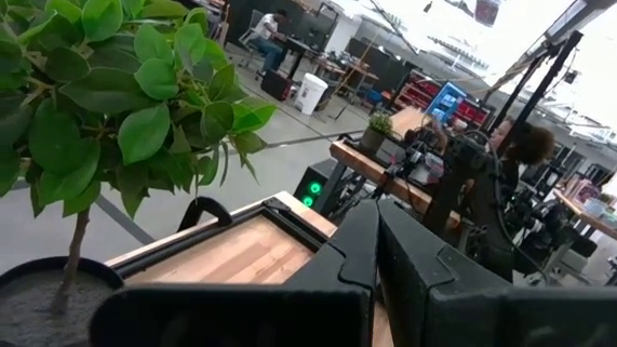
- What offset, measured in the gripper's frame, separates the fingertips from the potted plant @ (128, 108)? Answer in a sentence.
- I'd say 14.3 cm to the left, 1.0 cm up and 10.8 cm forward.
